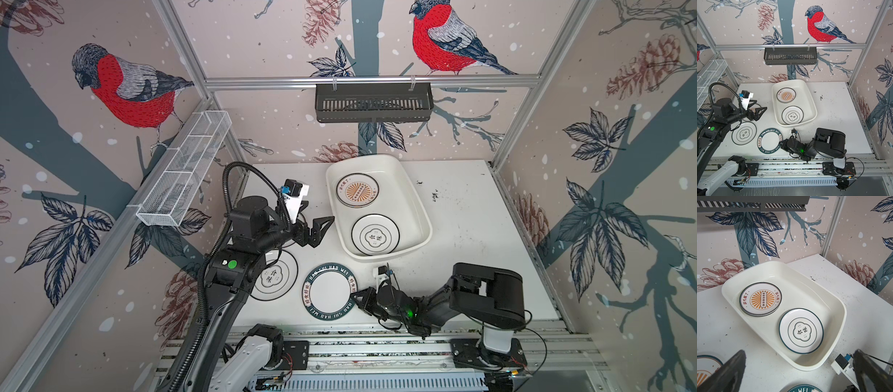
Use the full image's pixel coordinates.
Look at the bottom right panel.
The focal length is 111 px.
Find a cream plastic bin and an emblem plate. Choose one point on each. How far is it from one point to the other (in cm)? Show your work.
Cream plastic bin: at (838, 301), depth ≈ 47.9 cm
Emblem plate: at (801, 330), depth ≈ 45.1 cm
Difference in the image plane ≈ 19.4 cm
Depth difference = 47.9 − 45.1 = 2.8 cm
Straight-line distance = √(difference in the image plane² + depth difference²) = √(19.4² + 2.8²) = 19.6 cm
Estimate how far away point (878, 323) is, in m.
0.55
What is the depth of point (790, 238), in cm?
68.4
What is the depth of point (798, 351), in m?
0.40
